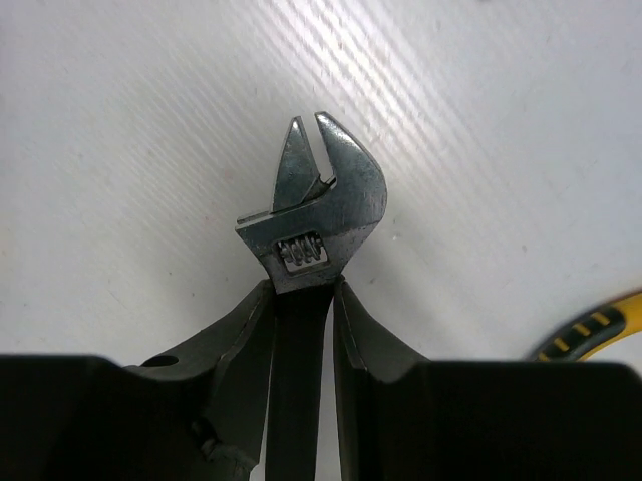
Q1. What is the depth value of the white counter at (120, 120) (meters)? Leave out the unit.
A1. 0.157

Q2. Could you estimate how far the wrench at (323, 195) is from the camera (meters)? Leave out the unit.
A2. 0.120

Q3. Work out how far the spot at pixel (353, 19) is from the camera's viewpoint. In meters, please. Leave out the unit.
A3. 0.146

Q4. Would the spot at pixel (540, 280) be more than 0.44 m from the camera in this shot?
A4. no

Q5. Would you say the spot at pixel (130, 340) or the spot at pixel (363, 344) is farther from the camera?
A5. spot at pixel (130, 340)

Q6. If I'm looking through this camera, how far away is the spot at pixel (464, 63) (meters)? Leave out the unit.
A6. 0.150

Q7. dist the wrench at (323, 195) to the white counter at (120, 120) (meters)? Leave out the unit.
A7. 0.097

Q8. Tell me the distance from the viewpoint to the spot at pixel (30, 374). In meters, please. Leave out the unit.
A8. 0.033

